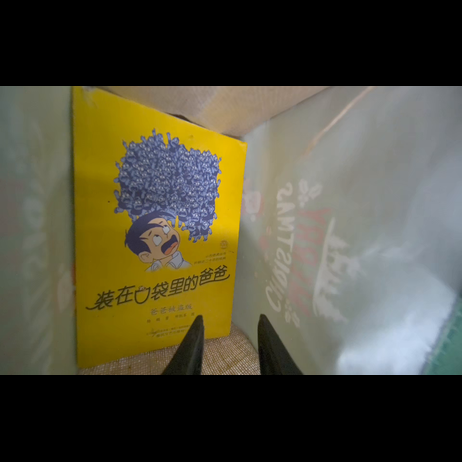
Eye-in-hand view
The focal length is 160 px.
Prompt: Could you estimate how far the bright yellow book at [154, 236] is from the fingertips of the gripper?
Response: About 100 mm

